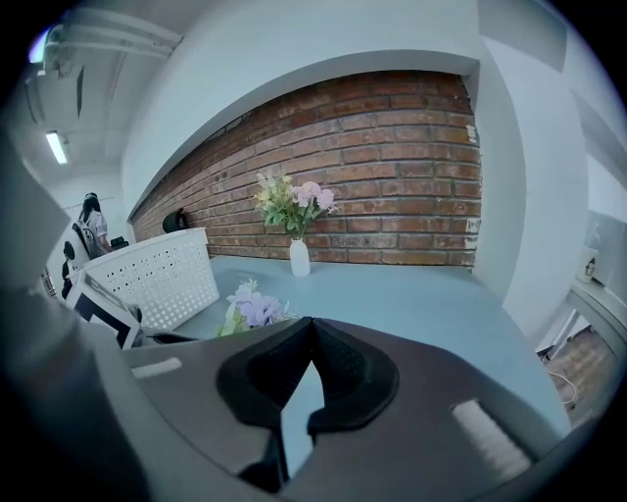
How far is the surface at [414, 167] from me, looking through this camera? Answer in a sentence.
The surface at [414, 167] has a depth from the camera of 37.6 centimetres.
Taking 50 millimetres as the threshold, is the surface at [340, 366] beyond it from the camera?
yes
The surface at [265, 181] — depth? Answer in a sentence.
The surface at [265, 181] appears at a camera distance of 37.6 centimetres.
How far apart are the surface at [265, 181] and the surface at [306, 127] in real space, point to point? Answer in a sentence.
From the surface at [265, 181] to the surface at [306, 127] it is 28.5 centimetres.
